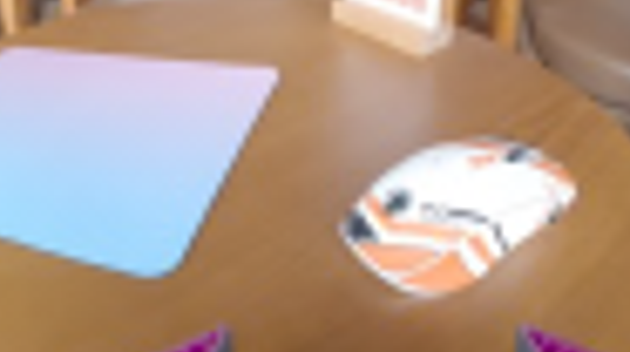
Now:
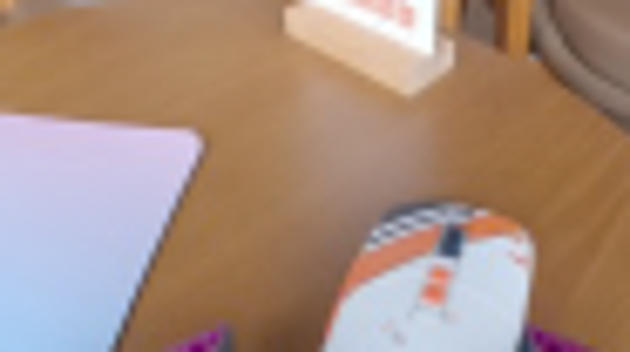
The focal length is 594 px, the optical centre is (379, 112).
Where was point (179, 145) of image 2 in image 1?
[257, 79]
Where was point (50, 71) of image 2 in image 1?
[150, 34]
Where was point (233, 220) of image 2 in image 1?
[303, 114]
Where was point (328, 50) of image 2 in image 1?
[361, 30]
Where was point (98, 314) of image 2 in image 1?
[212, 157]
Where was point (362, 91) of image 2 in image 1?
[386, 53]
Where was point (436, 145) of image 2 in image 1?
[438, 83]
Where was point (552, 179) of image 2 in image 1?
[516, 103]
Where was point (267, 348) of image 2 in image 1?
[330, 175]
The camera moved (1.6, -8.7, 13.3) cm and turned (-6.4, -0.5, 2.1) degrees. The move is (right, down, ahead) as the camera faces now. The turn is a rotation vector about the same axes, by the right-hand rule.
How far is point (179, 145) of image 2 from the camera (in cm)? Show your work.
Same point in image 1: (257, 79)
Lens distortion: too large to triangulate
Depth ≈ 28.3 cm
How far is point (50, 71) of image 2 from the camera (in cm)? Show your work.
Same point in image 1: (150, 34)
Lens distortion: too large to triangulate
Depth ≈ 34.1 cm
